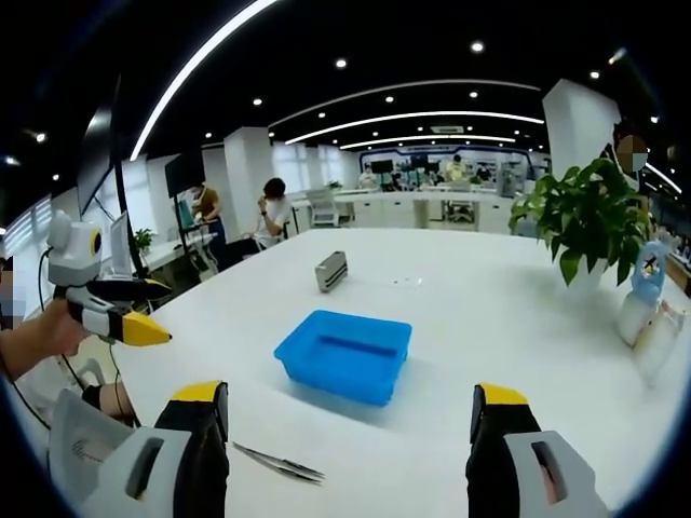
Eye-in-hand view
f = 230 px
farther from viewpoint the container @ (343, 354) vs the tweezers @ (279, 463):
the container
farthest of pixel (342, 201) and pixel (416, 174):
pixel (416, 174)
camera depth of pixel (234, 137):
320.4 cm
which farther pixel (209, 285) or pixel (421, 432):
pixel (209, 285)
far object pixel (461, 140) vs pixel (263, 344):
pixel (461, 140)
